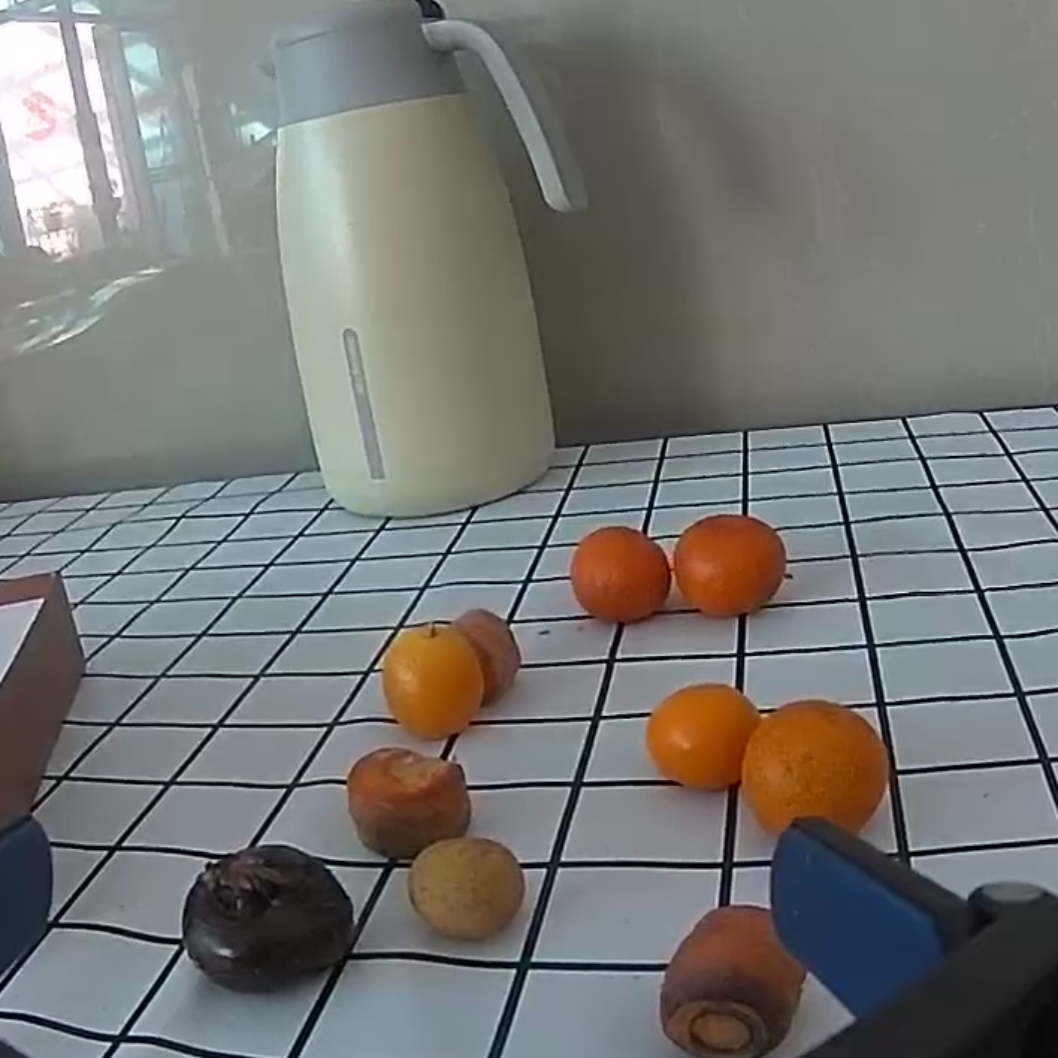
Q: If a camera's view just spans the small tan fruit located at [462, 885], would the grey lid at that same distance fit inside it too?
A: no
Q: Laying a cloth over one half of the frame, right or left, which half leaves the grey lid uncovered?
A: right
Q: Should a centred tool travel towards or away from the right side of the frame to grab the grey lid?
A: away from
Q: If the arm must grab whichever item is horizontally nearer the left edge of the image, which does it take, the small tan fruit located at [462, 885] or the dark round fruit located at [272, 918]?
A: the dark round fruit
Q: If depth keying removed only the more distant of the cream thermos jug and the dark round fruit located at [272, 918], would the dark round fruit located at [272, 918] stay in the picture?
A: yes
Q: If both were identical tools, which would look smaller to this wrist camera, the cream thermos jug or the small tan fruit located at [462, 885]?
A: the cream thermos jug
